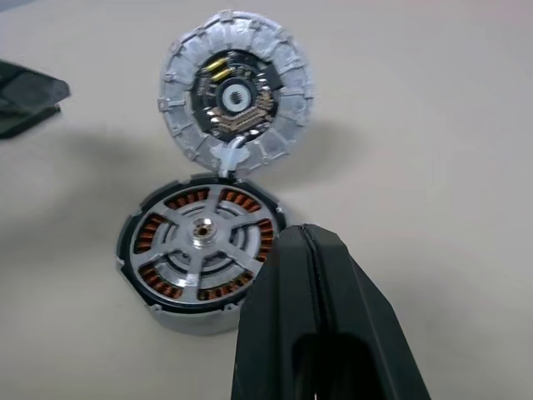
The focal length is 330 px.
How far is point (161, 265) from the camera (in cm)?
17.8
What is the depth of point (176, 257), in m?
0.180
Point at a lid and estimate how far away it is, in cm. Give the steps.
Pixel: (236, 100)
Edges: (167, 126), (304, 57)
Apparent size = √((304 − 167)² + (126 − 57)²) = 153 px
Physical size ≈ 9.3 cm
Depth = focal length × physical size ÷ apparent size = 330 × 9.3 ÷ 153 = 20.1 cm
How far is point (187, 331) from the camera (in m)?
0.171
